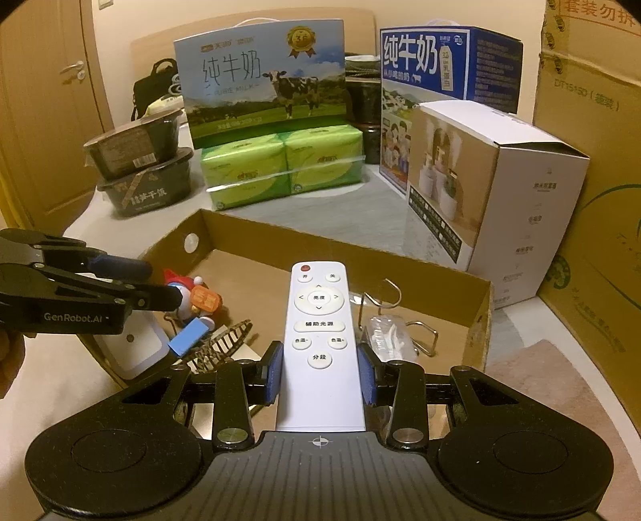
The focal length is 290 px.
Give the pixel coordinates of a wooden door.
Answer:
(52, 100)

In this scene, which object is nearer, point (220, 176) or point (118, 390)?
point (118, 390)

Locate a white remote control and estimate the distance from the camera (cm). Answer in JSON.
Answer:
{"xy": [319, 332], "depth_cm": 14.6}

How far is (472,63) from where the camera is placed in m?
0.229

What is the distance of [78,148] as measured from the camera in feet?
3.886

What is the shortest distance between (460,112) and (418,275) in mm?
157

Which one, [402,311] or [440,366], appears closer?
[440,366]

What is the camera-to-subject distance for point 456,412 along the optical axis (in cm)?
7.1

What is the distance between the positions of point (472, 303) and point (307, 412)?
0.199m

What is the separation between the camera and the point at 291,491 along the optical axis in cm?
4.3

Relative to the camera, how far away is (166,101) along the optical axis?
0.871m

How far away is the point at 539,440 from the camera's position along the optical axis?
0.150 ft

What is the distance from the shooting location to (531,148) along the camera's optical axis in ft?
0.543

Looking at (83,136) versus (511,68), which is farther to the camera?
(83,136)

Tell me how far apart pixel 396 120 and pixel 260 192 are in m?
0.250

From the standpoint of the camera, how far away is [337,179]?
490 mm

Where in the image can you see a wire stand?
(382, 305)

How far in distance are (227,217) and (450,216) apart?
0.240 meters

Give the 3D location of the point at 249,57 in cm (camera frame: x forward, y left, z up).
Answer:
(36.7, 11.0, 34.4)

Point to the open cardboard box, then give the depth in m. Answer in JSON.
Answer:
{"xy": [329, 245], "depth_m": 0.289}

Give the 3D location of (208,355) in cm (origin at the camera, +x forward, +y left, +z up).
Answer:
(22.9, 9.1, -6.3)
